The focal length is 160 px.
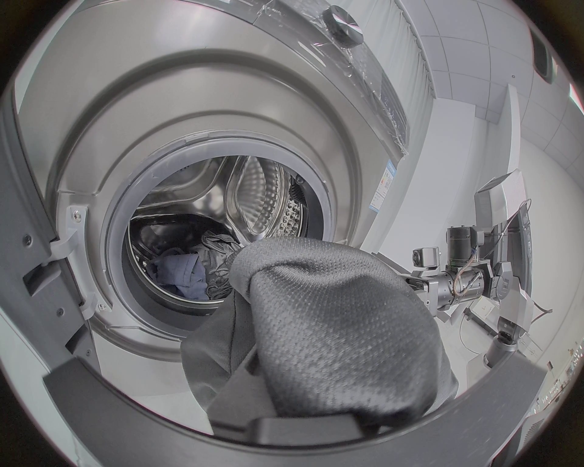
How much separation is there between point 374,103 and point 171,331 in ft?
1.51

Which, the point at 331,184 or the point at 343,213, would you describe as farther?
the point at 343,213

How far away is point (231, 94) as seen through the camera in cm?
10.4

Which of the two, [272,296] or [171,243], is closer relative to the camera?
[272,296]

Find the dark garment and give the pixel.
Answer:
[341, 328]

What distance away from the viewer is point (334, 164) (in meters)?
0.21

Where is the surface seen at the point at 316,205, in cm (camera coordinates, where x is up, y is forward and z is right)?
(4.2, 23.8, 3.9)

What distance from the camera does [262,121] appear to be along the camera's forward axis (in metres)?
0.13

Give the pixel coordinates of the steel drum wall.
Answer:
(258, 195)

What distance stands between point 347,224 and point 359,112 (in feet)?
0.65

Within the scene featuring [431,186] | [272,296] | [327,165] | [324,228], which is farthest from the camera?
[431,186]

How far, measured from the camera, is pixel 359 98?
0.529ft

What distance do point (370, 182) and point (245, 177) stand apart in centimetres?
32.4

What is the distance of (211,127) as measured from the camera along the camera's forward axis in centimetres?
11.2

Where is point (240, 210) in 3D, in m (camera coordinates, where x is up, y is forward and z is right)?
(0.070, 0.467, -0.154)

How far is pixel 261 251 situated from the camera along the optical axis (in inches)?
3.18

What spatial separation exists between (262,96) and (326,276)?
16.3 centimetres

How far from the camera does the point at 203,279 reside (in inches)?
12.66

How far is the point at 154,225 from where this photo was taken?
13.75 inches
